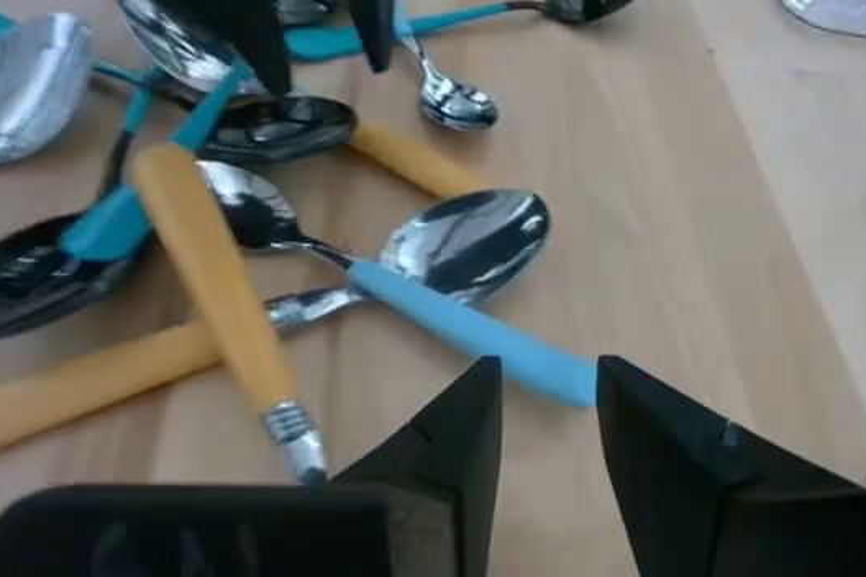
What direction, left or right, puts the gripper in line with the orange handle at pixel column 31, row 404?
I'd say left.

What distance along the pointing axis separates the jaws from the orange handle at pixel column 31, row 404?
Estimated 2.6 centimetres.

State the lateral offset of the light-blue spoon handle at pixel column 109, row 231 with respect to the gripper tips.
Close to 12.9 centimetres left.

What's the along-axis gap between the gripper tips and the light-blue spoon handle at pixel column 109, row 231?
6.0 centimetres more.

